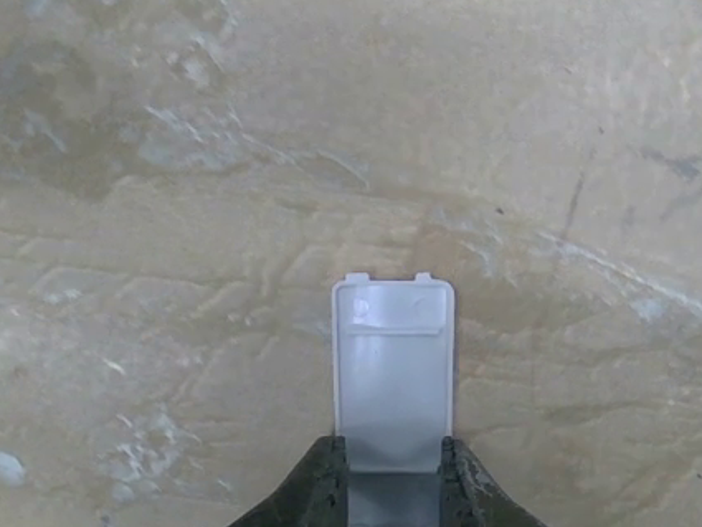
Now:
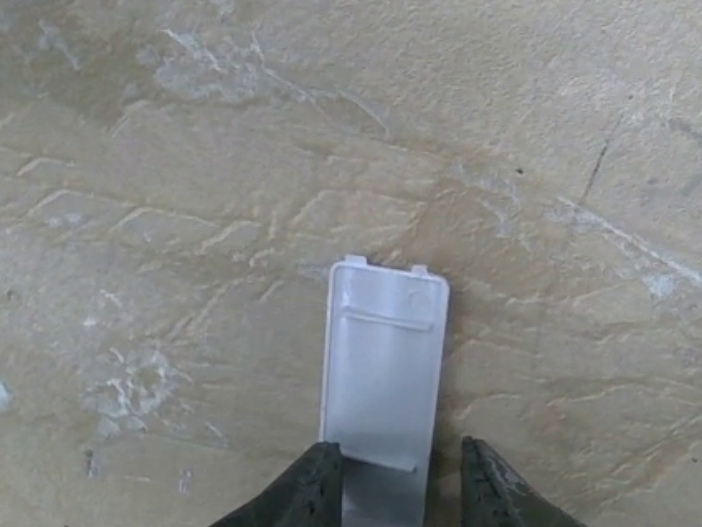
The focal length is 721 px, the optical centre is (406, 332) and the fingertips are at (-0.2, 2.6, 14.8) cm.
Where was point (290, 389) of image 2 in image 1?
[296, 440]
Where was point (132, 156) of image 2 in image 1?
[124, 229]
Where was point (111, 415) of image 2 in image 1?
[124, 480]
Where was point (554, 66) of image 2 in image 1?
[523, 108]
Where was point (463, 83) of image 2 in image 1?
[436, 132]
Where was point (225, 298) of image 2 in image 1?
[225, 357]
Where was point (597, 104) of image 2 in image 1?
[569, 141]
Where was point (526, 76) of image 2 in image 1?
[497, 120]
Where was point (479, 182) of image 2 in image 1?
[461, 225]
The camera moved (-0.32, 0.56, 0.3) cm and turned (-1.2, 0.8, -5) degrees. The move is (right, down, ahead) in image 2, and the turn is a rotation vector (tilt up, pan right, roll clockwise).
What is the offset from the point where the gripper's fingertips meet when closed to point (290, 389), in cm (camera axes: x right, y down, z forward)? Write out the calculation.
Match in image 1: (296, 440)
Lens distortion: small
With the camera's turn undone = (296, 440) rotated by (1.2, -0.8, 5) degrees = (278, 414)
Parallax in y = 414 - 389 = 25 px
Pixels from centre = 414 - 332 = 82 px
Depth = (focal length · move down - pixels from centre · move ahead) / parallax = (721 · 0.56 - 82 · 0.3) / 25 = (403.76 - 24.6) / 25 = 379.16 / 25 = 15.2 cm
Right of the camera = (x - centre x) · depth / focal length = (290 - 406) · 15.2 / 721 = -2.4 cm
Down from the camera = (y - centre y) · depth / focal length = (389 - 332) · 15.2 / 721 = 1.2 cm
Offset = (right, down, depth) - fingertips = (-2.4, 1.2, 15.2) - (-0.2, 2.6, 14.8) = (-2.2, -1.4, 0.4) cm
Between the fingers? maybe
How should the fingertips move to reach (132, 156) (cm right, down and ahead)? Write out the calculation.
Match in image 1: (124, 229)
Lens distortion: small
With the camera's turn undone = (124, 229) rotated by (1.2, -0.8, 5) degrees = (122, 188)
Parallax in y = 188 - 156 = 32 px
Pixels from centre = 188 - 332 = -144 px
Depth = (focal length · move down - pixels from centre · move ahead) / parallax = (721 · 0.56 - (-144) · 0.3) / 32 = (403.76 - (-43.2)) / 32 = 446.96 / 32 = 14.0 cm
Right of the camera = (x - centre x) · depth / focal length = (132 - 406) · 14.0 / 721 = -5.3 cm
Down from the camera = (y - centre y) · depth / focal length = (156 - 332) · 14.0 / 721 = -3.4 cm
Offset = (right, down, depth) - fingertips = (-5.3, -3.4, 14.0) - (-0.2, 2.6, 14.8) = (-5.1, -6.0, -0.8) cm
Between the fingers? no
